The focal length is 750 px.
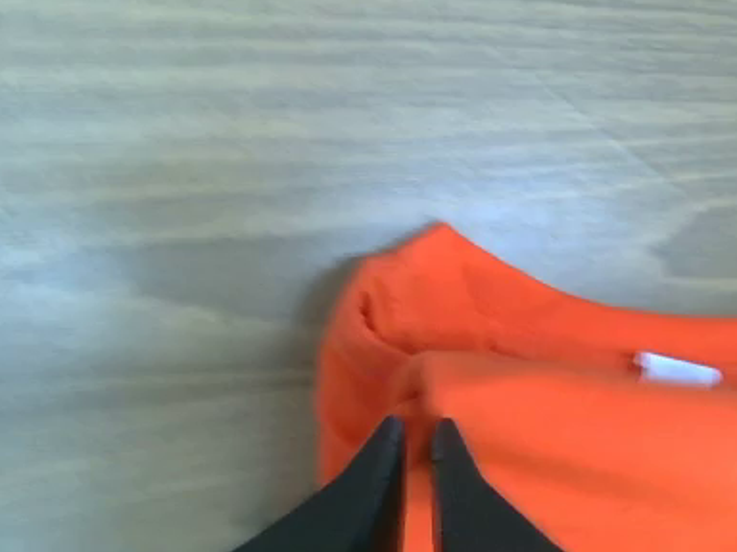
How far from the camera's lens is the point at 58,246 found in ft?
0.655

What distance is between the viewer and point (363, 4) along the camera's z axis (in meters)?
0.215

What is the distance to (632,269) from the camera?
24.2 cm

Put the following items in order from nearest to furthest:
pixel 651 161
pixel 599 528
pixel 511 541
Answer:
1. pixel 511 541
2. pixel 599 528
3. pixel 651 161

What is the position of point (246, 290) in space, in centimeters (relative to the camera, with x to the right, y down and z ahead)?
(-3.3, 0.4, 21.1)

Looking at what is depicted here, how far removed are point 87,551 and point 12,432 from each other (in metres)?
0.038

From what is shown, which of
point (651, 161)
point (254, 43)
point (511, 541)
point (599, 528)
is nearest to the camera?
point (511, 541)

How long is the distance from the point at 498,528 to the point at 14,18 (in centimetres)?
17.4

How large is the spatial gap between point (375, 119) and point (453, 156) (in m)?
0.026

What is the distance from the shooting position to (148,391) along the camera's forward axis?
0.677ft

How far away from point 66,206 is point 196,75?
47 mm

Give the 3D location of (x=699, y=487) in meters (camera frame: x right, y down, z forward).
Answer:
(0.088, 0.056, 0.188)

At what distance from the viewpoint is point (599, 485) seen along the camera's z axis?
0.177m

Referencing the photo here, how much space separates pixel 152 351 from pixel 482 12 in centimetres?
13.5

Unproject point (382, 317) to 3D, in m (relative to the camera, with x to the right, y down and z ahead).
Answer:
(0.004, 0.012, 0.210)

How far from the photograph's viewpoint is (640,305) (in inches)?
9.57

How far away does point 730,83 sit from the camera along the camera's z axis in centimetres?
24.7

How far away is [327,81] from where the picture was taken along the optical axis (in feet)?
0.702

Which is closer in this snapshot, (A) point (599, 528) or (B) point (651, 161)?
(A) point (599, 528)

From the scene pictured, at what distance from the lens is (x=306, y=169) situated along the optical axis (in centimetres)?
21.4

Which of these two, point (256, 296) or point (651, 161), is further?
point (651, 161)

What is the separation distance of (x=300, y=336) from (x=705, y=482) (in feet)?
0.387
